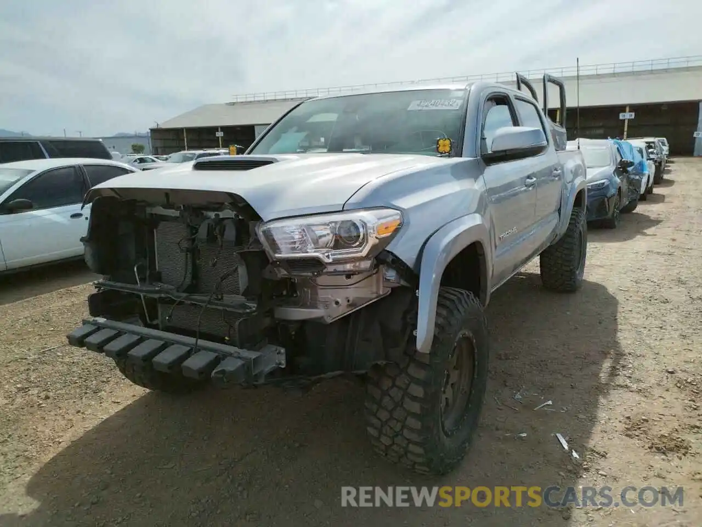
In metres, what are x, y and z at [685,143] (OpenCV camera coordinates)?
(22.89, -8.19, 36.81)

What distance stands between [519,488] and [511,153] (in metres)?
1.93

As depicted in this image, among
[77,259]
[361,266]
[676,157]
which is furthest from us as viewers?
[676,157]

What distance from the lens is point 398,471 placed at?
274 cm

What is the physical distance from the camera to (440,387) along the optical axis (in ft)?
8.04

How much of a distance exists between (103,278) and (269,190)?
127 centimetres

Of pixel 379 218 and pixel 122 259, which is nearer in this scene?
pixel 379 218

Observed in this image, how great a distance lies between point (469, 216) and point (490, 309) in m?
2.70

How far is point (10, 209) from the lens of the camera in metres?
6.18

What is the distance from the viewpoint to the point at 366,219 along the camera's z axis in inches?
85.7

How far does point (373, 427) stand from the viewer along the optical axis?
2.48m

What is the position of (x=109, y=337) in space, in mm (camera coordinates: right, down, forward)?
(-1123, 343, 2504)

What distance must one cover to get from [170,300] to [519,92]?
328 centimetres

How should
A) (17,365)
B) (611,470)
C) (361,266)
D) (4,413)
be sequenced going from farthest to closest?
1. (17,365)
2. (4,413)
3. (611,470)
4. (361,266)

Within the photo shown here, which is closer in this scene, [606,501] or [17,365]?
[606,501]

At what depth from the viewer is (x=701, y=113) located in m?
34.6

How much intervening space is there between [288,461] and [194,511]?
0.54 meters

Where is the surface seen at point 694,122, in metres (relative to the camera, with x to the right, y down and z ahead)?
(23.10, -9.51, 36.25)

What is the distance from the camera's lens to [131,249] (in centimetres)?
283

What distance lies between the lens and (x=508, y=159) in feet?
11.4

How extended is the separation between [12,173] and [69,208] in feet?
2.48

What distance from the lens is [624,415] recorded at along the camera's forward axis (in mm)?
3223

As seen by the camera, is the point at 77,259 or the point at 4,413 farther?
the point at 77,259
